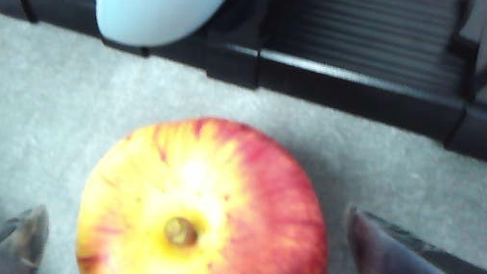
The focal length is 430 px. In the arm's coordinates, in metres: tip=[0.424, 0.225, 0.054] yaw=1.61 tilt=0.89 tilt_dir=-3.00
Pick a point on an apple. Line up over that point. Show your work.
Apple: pixel (202, 235)
Where the gripper would land: (200, 216)
Offset right in the picture ≈ 0.003 m
Offset up in the picture ≈ -0.014 m
Picture right, in the arm's axes = (cos(yaw), sin(yaw)) = (cos(1.61), sin(1.61)) = (-0.039, 0.999)
Picture up, in the arm's axes = (-sin(yaw), cos(yaw)) = (-0.999, -0.039)
Move = offset right · picture right + offset up · picture up = 0.003 · (-0.039, 0.999) + (-0.014) · (-0.999, -0.039) = (0.014, 0.004) m
Goal = tip + move = (0.424, 0.225) + (0.014, 0.004) = (0.438, 0.229) m
Length of the move = √(0.014² + 0.004²) = 0.015 m
Lined up before the move (within 0.02 m)? 0.015 < 0.02, so yes
